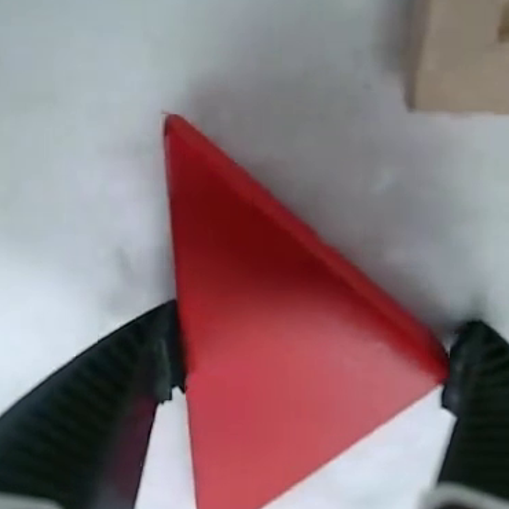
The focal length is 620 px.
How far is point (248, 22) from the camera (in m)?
0.105
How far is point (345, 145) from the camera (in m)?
0.116
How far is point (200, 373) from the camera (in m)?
0.130
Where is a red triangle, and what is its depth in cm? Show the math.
Position in the image: (304, 355)
Opposite edges: (183, 330), (404, 311)
Size in pixels = sqrt((404 - 183)^2 + (330 - 311)^2) = 222 px
Real size ≈ 4.6 cm
Depth = focal length * real size / size in pixels = 620 * 4.6 / 222 = 12.8 cm
